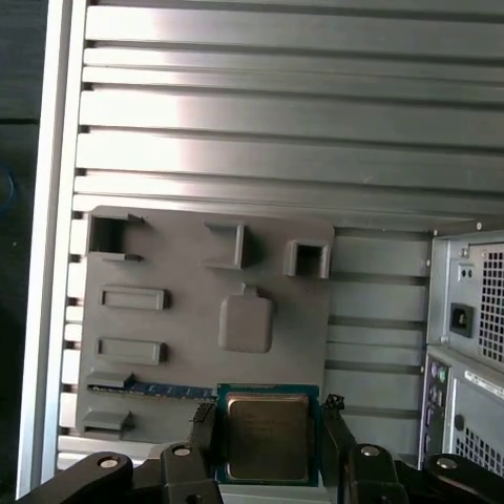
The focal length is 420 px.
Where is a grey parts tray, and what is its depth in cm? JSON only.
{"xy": [203, 301], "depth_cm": 36.9}
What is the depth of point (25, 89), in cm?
127.1
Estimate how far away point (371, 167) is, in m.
0.371
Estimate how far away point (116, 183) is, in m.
0.381
